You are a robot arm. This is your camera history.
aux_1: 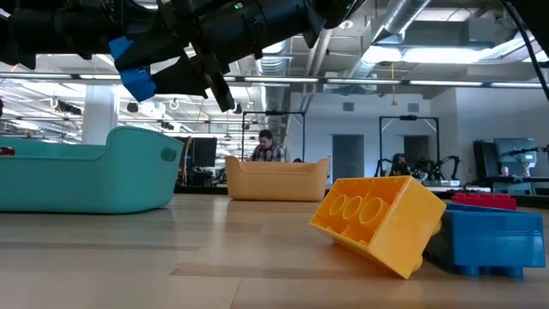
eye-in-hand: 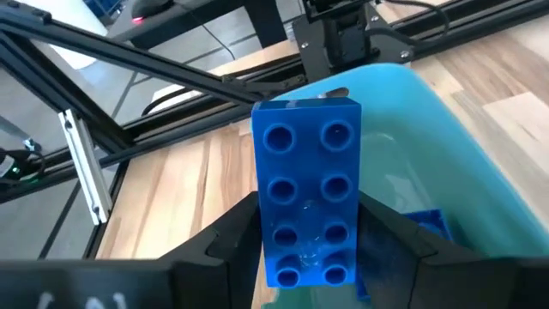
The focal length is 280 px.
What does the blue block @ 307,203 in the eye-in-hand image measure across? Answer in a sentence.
The real-world width of the blue block @ 307,203 in the eye-in-hand image is close to 3.1 centimeters.

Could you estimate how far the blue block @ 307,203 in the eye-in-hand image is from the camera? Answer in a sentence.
From where the picture was taken, the blue block @ 307,203 in the eye-in-hand image is about 8.8 centimeters away.

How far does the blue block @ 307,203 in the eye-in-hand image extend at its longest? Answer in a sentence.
Judging from the image, the blue block @ 307,203 in the eye-in-hand image is about 6.3 centimeters long.

